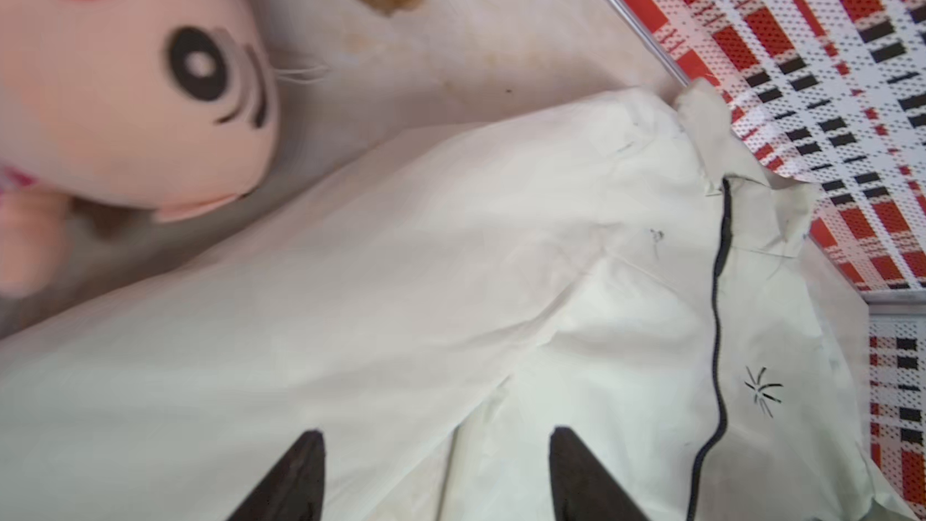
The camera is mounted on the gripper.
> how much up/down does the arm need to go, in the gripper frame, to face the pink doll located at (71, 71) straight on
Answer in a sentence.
In the tool frame, the up-or-down offset from the tool line to the pink doll located at (71, 71) is 79 mm up.
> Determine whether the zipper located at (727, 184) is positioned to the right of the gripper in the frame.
yes
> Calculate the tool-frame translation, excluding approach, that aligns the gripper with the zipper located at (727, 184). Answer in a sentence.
The alignment correction needed for the zipper located at (727, 184) in the gripper frame is 314 mm to the right and 45 mm down.
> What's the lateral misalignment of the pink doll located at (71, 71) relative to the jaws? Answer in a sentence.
For the fingers to line up with the pink doll located at (71, 71), the hand should shift 110 mm to the left.
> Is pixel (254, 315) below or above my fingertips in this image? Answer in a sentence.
Pixel (254, 315) appears above the fingertips in the image.
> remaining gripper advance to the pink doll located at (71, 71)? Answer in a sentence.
The approach depth from the fingertips to the pink doll located at (71, 71) is about 59 mm.
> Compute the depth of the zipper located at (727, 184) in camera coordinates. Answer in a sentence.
The camera sees the zipper located at (727, 184) at a depth of 401 mm.
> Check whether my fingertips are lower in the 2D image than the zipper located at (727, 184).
Yes.
